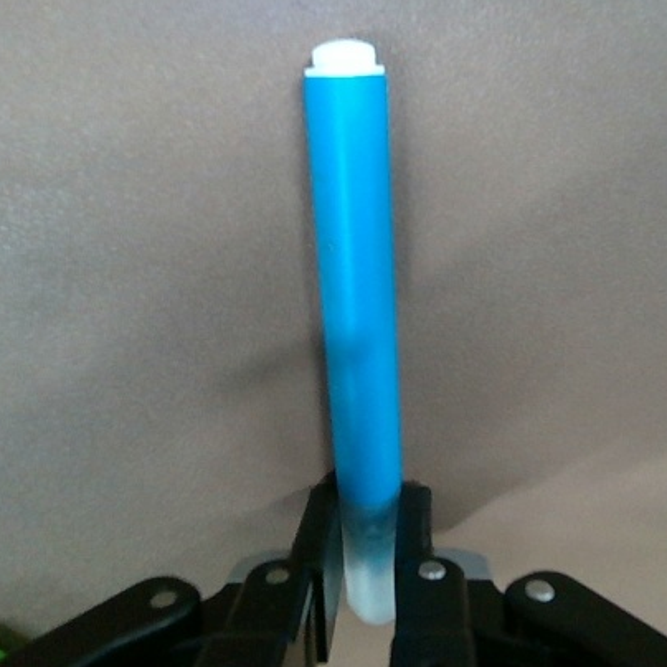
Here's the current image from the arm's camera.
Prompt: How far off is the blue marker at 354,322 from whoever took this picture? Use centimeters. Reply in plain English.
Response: Relative to the camera, the blue marker at 354,322 sits at a depth of 12.9 cm.

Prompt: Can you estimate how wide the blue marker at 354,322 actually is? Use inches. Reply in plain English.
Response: A grasp on the blue marker at 354,322 requires a jaw opening of about 0.6 in.

